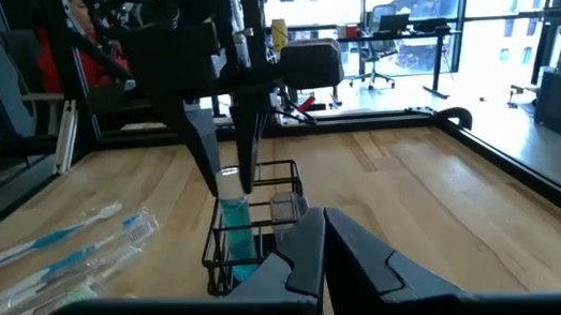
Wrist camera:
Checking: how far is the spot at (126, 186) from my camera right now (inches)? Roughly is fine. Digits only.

22

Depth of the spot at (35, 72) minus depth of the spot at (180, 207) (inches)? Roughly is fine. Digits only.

63

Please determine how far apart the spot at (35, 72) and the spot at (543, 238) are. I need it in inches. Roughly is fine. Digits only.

98

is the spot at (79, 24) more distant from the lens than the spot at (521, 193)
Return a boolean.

true

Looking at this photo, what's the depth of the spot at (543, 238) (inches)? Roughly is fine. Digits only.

14

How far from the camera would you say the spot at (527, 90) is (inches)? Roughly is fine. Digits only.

139

